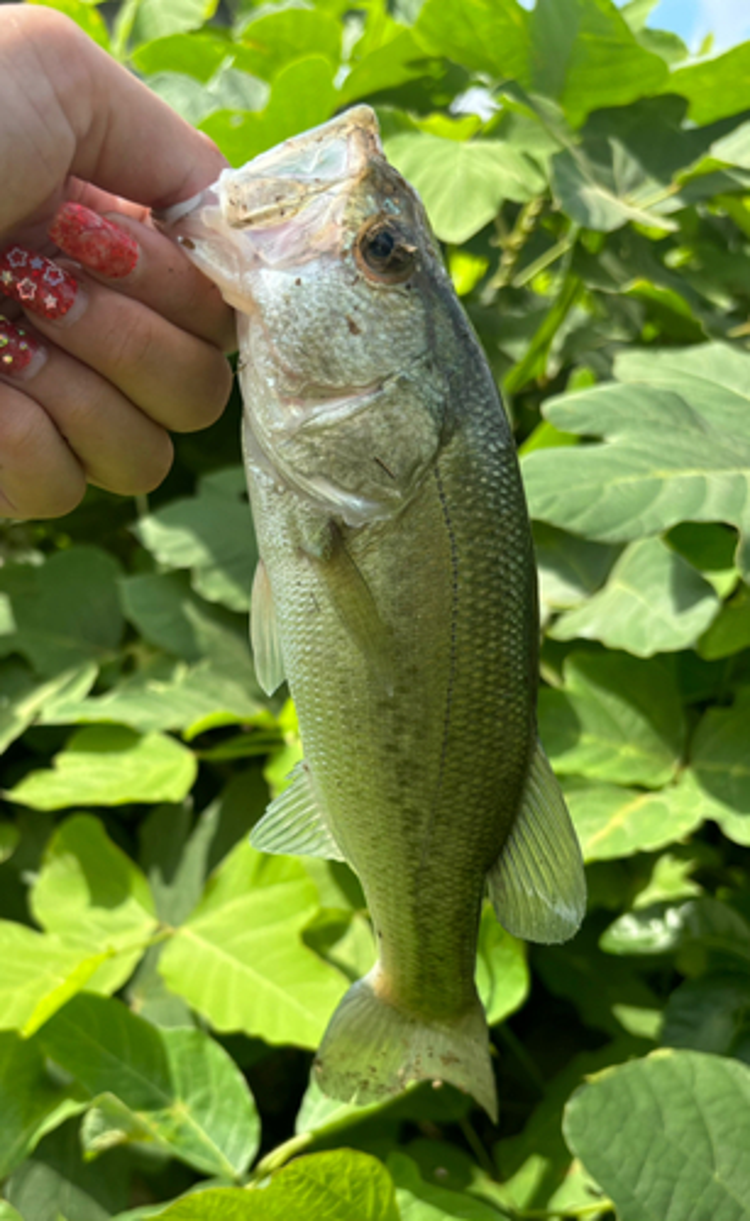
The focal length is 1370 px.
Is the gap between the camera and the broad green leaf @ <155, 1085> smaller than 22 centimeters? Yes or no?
no

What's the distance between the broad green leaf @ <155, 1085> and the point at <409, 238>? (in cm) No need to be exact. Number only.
28

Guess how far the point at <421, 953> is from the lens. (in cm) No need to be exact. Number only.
38

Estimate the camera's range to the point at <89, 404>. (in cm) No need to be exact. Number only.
41

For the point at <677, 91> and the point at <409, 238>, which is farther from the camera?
point at <677, 91>

